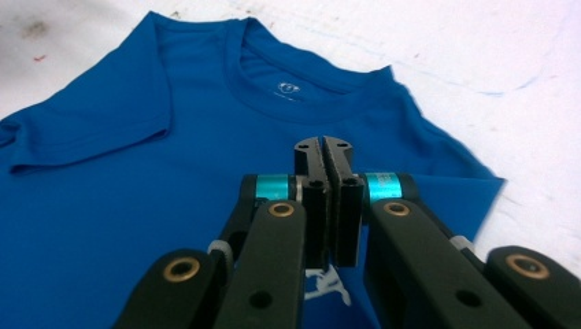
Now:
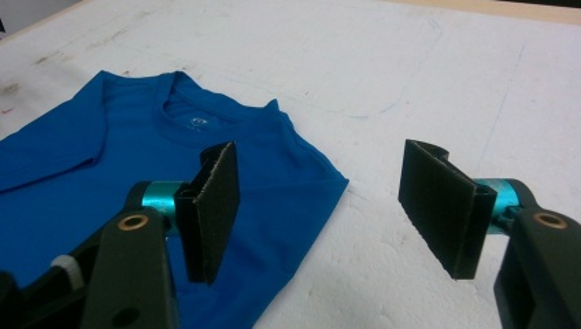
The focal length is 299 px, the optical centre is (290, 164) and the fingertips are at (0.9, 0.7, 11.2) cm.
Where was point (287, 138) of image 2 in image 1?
[411, 119]
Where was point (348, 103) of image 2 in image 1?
[474, 73]
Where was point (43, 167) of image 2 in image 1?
[107, 138]
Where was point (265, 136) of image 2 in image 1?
[380, 114]
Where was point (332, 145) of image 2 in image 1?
[462, 130]
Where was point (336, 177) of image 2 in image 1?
[485, 175]
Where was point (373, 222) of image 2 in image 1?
[532, 235]
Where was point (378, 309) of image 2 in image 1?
out of view
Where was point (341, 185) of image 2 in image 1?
[493, 187]
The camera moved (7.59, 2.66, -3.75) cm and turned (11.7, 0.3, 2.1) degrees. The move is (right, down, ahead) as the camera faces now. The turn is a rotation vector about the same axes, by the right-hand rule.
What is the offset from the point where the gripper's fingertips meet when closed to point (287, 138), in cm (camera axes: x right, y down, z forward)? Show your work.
Same point in image 1: (411, 119)
Lens distortion: small
Corrected for the turn = (411, 119) rotated by (-11.7, -0.3, -2.1) degrees = (407, 176)
Disparity in x = 407 − 287 = 120 px
Pixels from centre = 407 − 290 = 117 px
Depth = (focal length × move right − pixels from centre × move ahead) ÷ disparity = (299 × 7.59 − 117 × (-3.75)) ÷ 120 = (2269.41 − (-438.75)) ÷ 120 = 2708.16 ÷ 120 = 22.6 cm
Right of the camera = (x − centre x) × depth ÷ focal length = (287 − 290) × 22.6 ÷ 299 = -0.2 cm
Down from the camera = (y − centre y) × depth ÷ focal length = (138 − 164) × 22.6 ÷ 299 = -2.0 cm
From the fingertips = (right, down, depth) − fingertips = (-0.2, -2.0, 22.6) − (0.9, 0.7, 11.2) = (-1.1, -2.7, 11.4) cm
If I closed now, would that point be between the fingertips? no
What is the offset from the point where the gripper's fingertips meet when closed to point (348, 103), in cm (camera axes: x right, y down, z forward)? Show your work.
Same point in image 1: (474, 73)
Lens distortion: small
Corrected for the turn = (474, 73) rotated by (-11.7, -0.3, -2.1) degrees = (462, 131)
Disparity in x = 462 − 348 = 114 px
Pixels from centre = 462 − 290 = 172 px
Depth = (focal length × move right − pixels from centre × move ahead) ÷ disparity = (299 × 7.59 − 172 × (-3.75)) ÷ 114 = (2269.41 − (-645)) ÷ 114 = 2914.41 ÷ 114 = 25.6 cm
Right of the camera = (x − centre x) × depth ÷ focal length = (348 − 290) × 25.6 ÷ 299 = 5.0 cm
Down from the camera = (y − centre y) × depth ÷ focal length = (103 − 164) × 25.6 ÷ 299 = -5.2 cm
From the fingertips = (right, down, depth) − fingertips = (5.0, -5.2, 25.6) − (0.9, 0.7, 11.2) = (4.1, -5.9, 14.4) cm
If I closed now, would that point be between the fingertips? no
